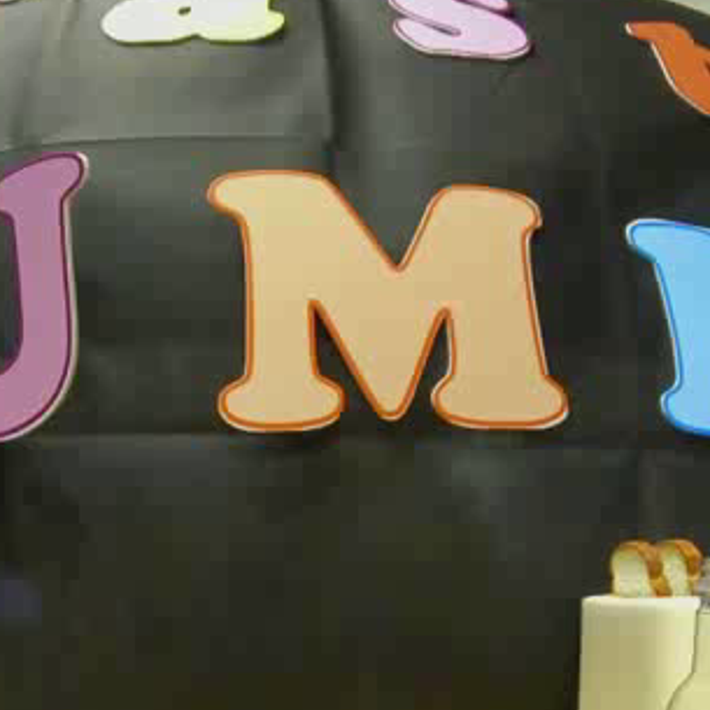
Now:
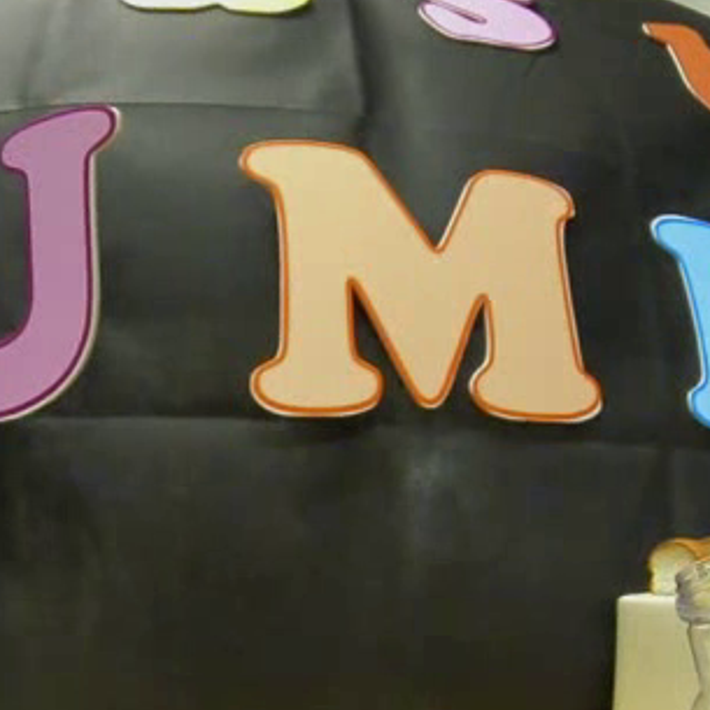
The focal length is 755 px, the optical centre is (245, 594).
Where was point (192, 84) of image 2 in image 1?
[170, 118]
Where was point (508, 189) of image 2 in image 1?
[473, 204]
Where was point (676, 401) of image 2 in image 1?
[649, 404]
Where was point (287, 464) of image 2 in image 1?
[260, 474]
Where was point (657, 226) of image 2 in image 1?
[632, 231]
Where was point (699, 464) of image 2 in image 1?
[672, 466]
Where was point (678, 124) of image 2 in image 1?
[658, 126]
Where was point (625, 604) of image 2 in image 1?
[588, 605]
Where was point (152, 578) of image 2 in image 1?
[139, 580]
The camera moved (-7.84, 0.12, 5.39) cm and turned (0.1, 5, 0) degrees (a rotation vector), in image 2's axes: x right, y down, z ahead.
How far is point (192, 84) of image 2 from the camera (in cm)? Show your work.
In image 1: (170, 118)
Lens distortion: too large to triangulate
Depth by eye ~ 56.1 cm
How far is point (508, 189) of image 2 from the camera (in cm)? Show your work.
In image 1: (473, 204)
Lens distortion: too large to triangulate
Depth by eye ~ 59.1 cm
